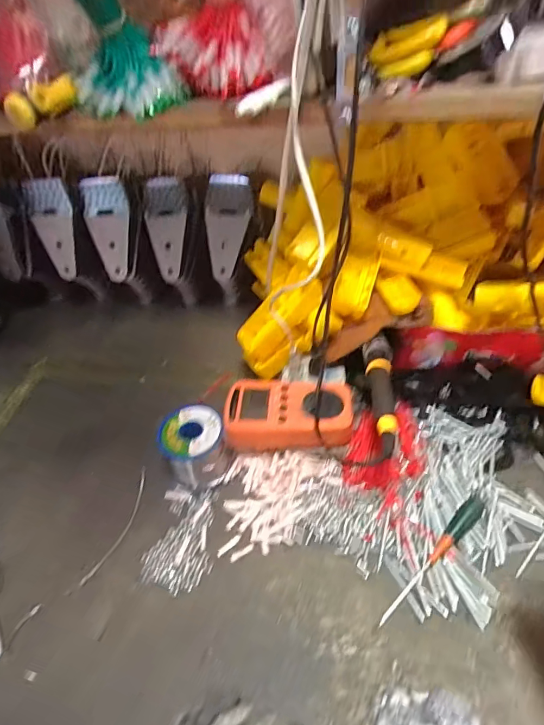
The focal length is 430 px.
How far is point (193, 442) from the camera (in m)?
0.422
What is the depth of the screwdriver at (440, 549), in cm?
37.8
